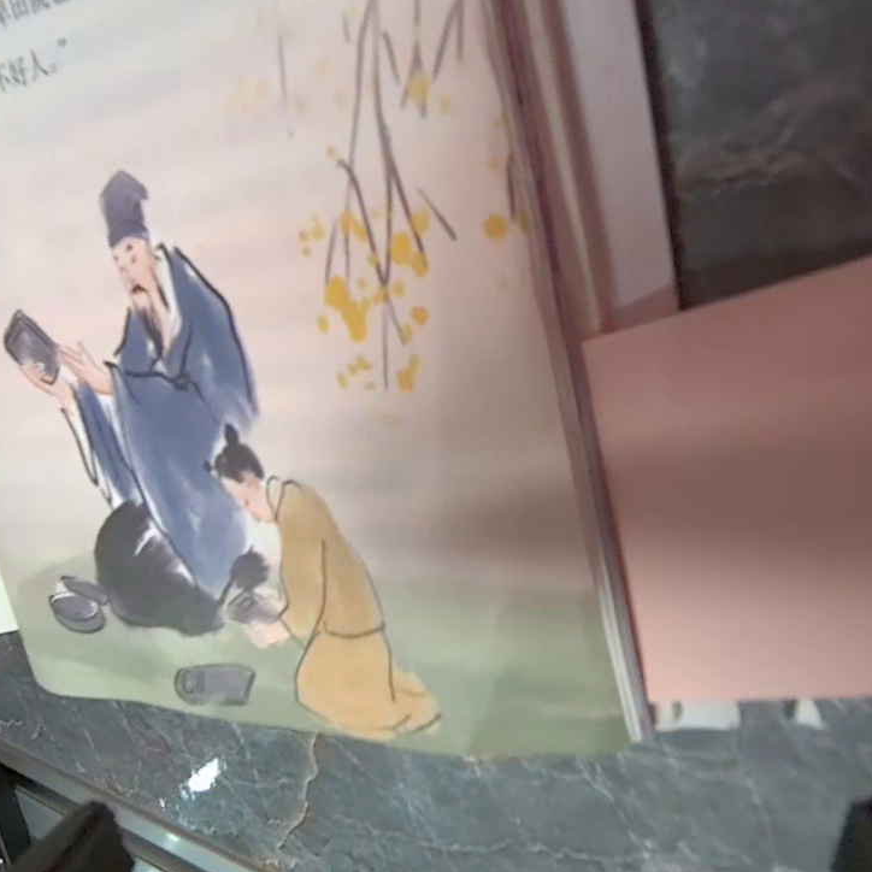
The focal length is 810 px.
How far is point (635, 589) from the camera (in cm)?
12.3
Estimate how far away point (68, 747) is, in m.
0.279
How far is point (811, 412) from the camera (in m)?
0.102
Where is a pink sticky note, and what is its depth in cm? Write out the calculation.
Pixel: (809, 482)
Edge pixels: (761, 289), (851, 697)
Apparent size = sqrt((851 - 761)^2 + (697 - 289)^2) = 418 px
Physical size ≈ 5.3 cm
Distance from the camera = focal length * physical size / apparent size = 810 * 5.3 / 418 = 10.3 cm
